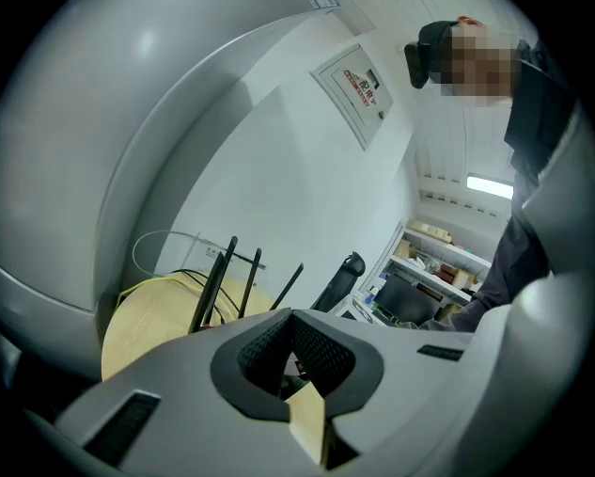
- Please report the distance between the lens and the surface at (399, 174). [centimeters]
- 151.3cm
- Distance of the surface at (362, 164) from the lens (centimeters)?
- 73.2cm
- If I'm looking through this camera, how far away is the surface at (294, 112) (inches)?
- 17.8in
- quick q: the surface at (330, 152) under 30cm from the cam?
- nope
